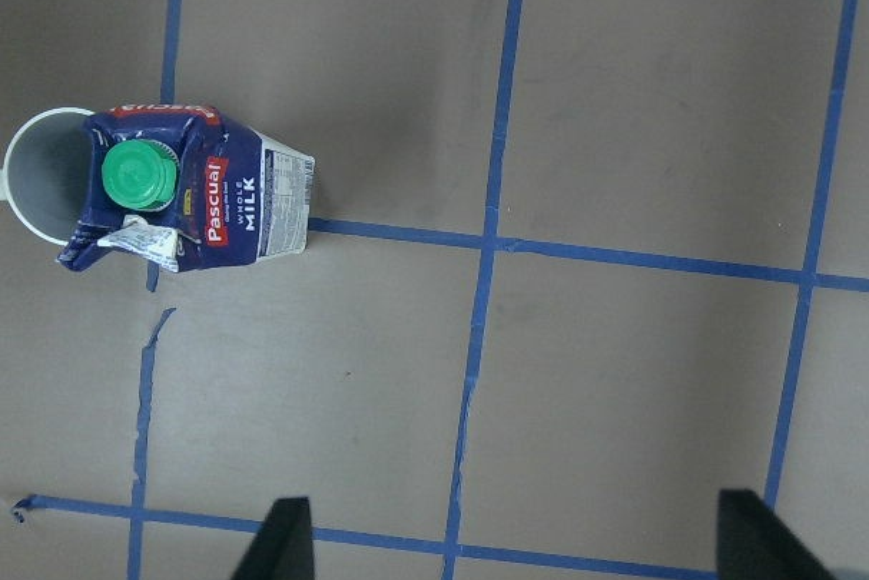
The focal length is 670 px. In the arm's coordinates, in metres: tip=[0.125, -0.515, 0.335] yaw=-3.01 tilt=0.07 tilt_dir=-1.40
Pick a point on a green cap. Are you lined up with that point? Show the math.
Green cap: at (138, 166)
Going straight down, the gripper lands at: (482, 331)
Offset right in the picture ≈ -0.155 m
Offset up in the picture ≈ 0.101 m
Picture right, in the arm's axes = (cos(yaw), sin(yaw)) = (cos(-3.01), sin(-3.01)) = (-0.991, -0.131)
Picture up, in the arm's axes = (-sin(yaw), cos(yaw)) = (0.131, -0.991)
Move = offset right · picture right + offset up · picture up = -0.155 · (-0.991, -0.131) + 0.101 · (0.131, -0.991) = (0.167, -0.080) m
New position = tip + move = (0.125, -0.515) + (0.167, -0.080) = (0.292, -0.595) m
Distance to move = √(0.167² + (-0.080)²) = 0.185 m
Lined up (within 0.02 m)? 0.185 ≥ 0.02, so no
